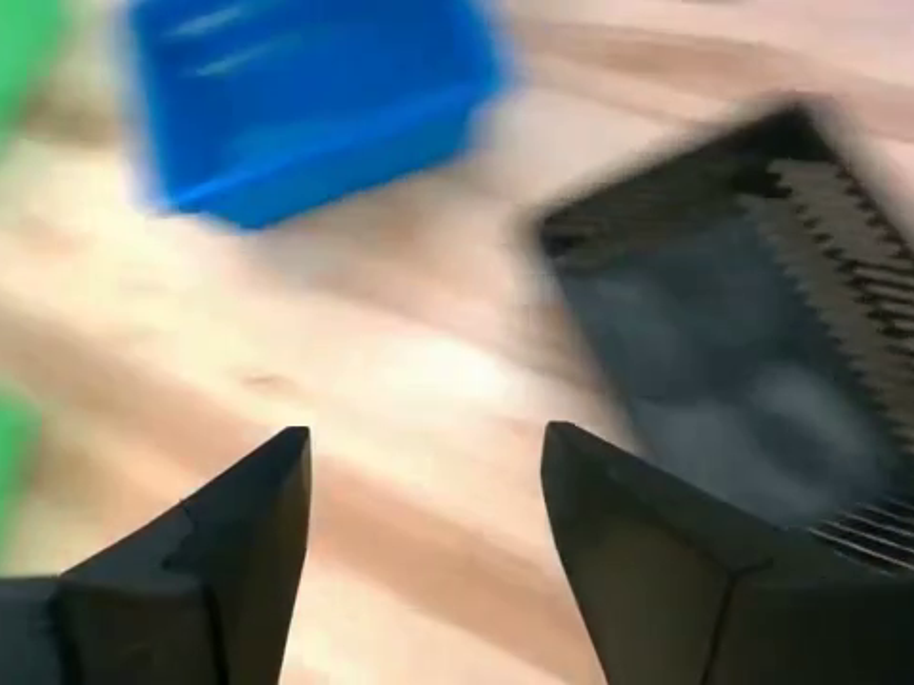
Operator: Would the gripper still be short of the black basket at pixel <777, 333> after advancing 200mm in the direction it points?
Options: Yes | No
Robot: No
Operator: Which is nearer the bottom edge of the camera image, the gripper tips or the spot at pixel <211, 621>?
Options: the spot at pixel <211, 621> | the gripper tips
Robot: the spot at pixel <211, 621>
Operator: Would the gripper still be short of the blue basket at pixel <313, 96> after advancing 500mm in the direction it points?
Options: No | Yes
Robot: No
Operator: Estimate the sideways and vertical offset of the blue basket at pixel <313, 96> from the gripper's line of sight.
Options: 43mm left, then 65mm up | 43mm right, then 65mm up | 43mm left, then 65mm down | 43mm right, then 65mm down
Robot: 43mm left, then 65mm up
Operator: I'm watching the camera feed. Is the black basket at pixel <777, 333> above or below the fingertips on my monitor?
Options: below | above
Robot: above
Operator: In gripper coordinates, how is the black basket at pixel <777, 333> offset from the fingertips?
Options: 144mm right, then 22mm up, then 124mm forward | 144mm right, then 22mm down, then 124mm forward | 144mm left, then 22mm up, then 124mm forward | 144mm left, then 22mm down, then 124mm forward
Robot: 144mm right, then 22mm down, then 124mm forward
